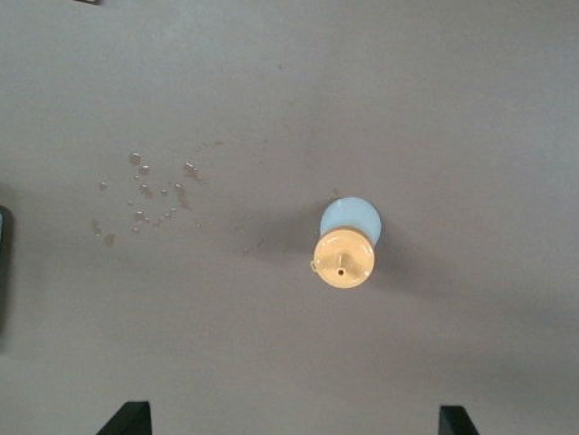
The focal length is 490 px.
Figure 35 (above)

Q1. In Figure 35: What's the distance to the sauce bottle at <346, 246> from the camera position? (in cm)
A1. about 42.0 cm

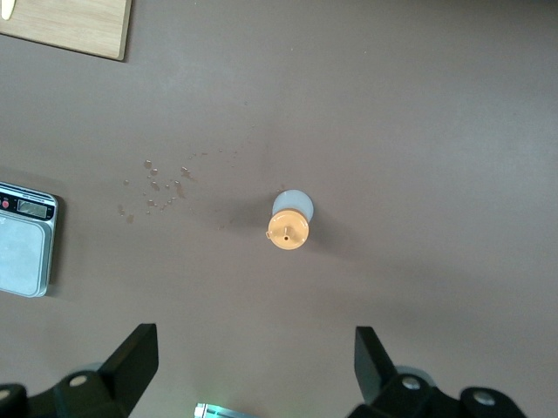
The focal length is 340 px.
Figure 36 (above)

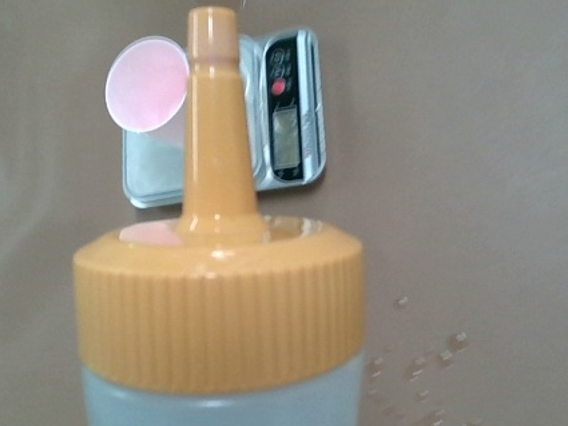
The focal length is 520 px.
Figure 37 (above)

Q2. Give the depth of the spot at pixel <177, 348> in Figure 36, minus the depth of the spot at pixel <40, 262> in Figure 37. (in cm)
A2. 8.9 cm

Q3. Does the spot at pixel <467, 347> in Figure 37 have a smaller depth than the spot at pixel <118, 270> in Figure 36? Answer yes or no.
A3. yes

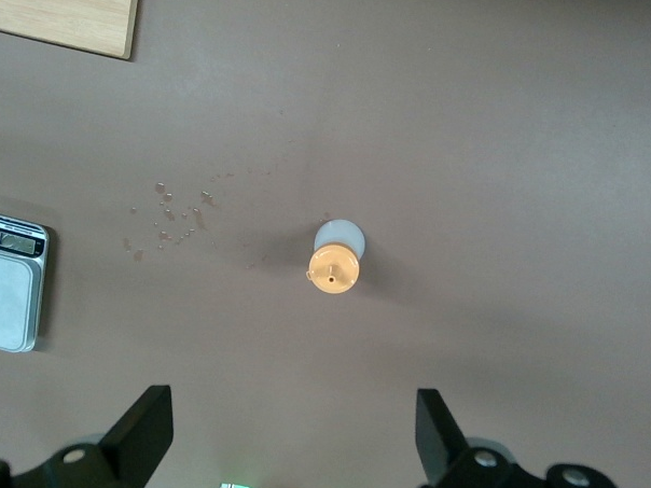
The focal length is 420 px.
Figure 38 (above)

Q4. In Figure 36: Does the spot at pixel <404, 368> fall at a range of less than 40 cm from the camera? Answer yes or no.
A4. no

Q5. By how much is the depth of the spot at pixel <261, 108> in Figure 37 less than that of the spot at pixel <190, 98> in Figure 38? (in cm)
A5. 9.3 cm

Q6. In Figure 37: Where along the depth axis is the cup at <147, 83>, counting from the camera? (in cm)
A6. about 41.6 cm

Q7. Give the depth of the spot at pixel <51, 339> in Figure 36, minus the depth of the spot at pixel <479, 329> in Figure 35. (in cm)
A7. 10.5 cm

